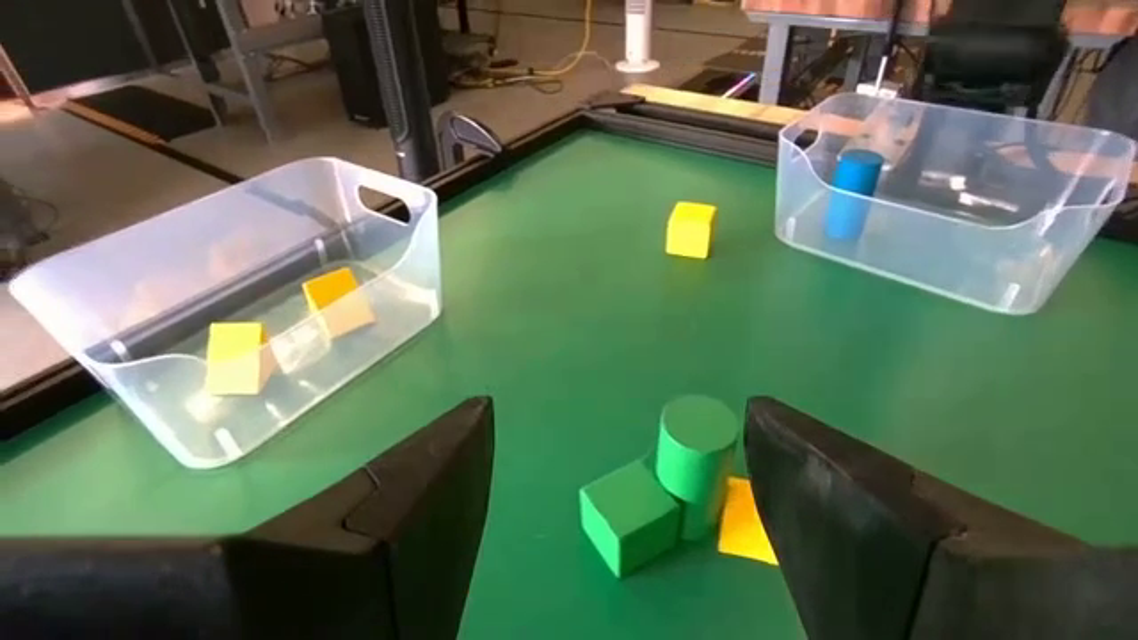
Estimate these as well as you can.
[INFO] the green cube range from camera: 0.23 m.
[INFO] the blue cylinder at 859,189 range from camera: 0.41 m.
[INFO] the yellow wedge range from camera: 0.25 m.
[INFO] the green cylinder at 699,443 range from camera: 0.22 m.
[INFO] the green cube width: 0.04 m.
